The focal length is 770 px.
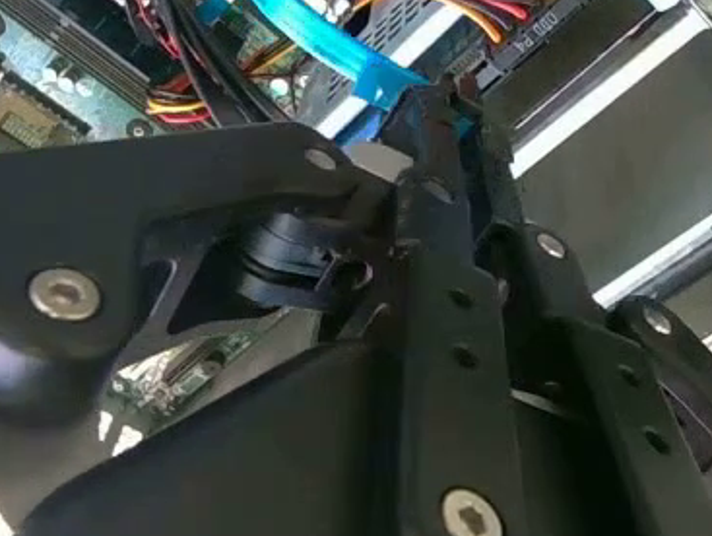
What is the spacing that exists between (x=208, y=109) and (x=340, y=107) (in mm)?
82

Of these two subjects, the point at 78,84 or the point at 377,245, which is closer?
the point at 377,245

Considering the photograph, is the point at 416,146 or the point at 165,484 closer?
the point at 165,484

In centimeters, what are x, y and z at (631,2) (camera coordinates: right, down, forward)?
(6.2, -5.9, 16.4)

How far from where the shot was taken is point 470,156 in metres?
0.146

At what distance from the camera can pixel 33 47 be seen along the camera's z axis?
33.0 centimetres

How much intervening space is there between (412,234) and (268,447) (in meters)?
0.042

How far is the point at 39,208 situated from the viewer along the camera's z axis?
79 mm

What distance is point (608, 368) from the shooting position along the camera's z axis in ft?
0.306

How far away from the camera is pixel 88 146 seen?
3.51 inches

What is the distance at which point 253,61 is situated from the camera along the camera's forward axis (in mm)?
275

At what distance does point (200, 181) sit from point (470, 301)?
0.036m

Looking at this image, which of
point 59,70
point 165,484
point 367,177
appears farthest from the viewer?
point 59,70

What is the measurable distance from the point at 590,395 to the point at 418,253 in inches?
1.03

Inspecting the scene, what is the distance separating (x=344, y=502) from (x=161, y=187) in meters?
0.042

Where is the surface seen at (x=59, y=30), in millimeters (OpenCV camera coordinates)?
(-116, -93, 297)

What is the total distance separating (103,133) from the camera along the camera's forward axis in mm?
355

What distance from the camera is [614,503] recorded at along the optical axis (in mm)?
78

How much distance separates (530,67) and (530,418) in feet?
0.362

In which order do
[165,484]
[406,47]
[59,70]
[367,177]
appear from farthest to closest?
[59,70]
[406,47]
[367,177]
[165,484]

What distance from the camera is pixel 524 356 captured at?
0.361ft

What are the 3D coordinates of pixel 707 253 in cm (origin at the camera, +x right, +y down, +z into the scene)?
(8.6, -0.4, 18.5)

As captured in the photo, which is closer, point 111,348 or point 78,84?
point 111,348
